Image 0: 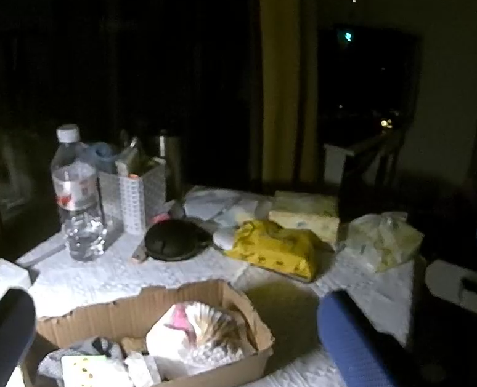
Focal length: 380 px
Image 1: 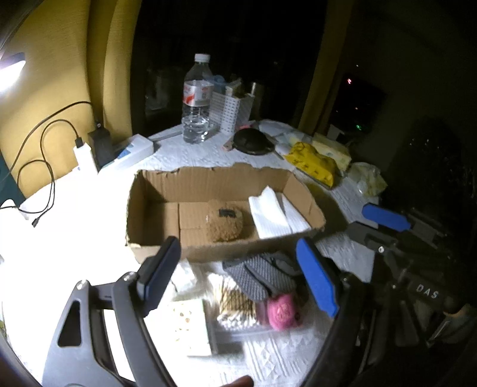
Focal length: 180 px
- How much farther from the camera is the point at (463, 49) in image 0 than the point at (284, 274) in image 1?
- 61.5 in
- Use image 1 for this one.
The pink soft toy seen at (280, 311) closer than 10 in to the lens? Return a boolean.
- true
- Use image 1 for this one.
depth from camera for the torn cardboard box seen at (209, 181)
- approx. 11.4 in
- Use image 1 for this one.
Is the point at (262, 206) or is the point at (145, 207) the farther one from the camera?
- the point at (262, 206)
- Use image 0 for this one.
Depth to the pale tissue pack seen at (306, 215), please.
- approx. 24.8 in
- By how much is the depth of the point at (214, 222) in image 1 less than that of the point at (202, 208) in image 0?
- 18.2 in
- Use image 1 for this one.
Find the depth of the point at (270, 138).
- approx. 20.0 in
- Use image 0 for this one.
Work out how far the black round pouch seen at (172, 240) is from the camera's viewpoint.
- approx. 23.2 in
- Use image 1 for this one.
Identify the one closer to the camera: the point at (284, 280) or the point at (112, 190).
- the point at (284, 280)
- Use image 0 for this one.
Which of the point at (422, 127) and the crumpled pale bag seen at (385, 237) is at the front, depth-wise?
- the crumpled pale bag seen at (385, 237)
